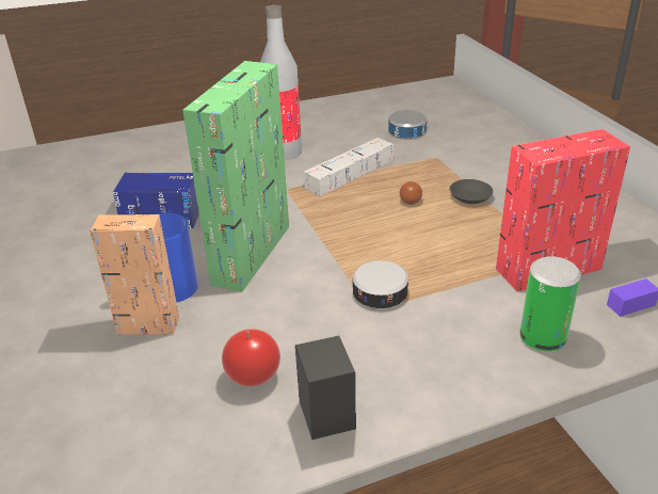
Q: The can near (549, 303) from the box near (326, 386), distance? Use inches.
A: I'd say 12.7 inches.
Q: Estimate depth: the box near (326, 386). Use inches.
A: Estimated at 32.0 inches.
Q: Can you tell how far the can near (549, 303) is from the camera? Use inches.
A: The depth is 36.1 inches.
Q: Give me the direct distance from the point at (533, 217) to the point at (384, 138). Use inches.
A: They're about 23.4 inches apart.
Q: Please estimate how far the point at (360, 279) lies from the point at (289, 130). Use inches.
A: Just about 18.9 inches.
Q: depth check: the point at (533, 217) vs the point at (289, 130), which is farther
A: The point at (289, 130).
